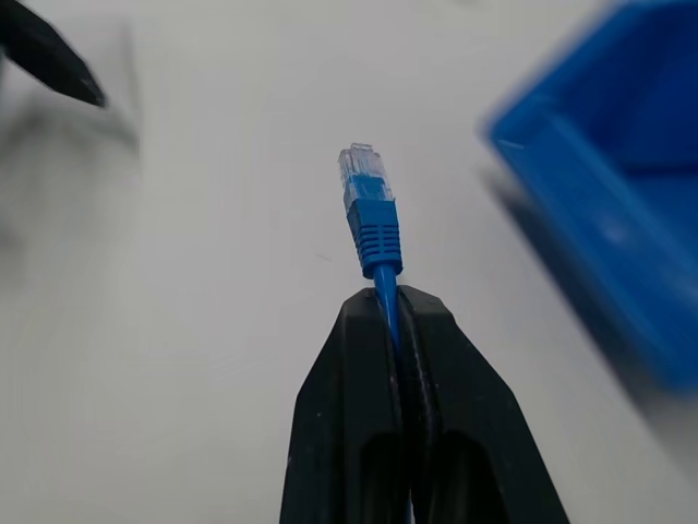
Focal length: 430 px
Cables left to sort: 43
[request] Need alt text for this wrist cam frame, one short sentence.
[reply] A black gripper holds a blue network cable by its plug end above a white surface, with a blue bin off to the right.
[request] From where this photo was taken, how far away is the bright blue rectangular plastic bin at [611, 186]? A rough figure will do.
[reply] 144 millimeters
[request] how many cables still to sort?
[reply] 43 cables
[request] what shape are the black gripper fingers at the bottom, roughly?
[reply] They are long wedges that narrow toward the tips.
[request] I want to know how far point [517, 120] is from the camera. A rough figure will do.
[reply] 170 millimeters
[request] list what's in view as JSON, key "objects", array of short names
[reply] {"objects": ["blue network cable with clear plug", "black gripper fingers", "blue plastic bin", "dark pointed object at top left", "white surface"]}
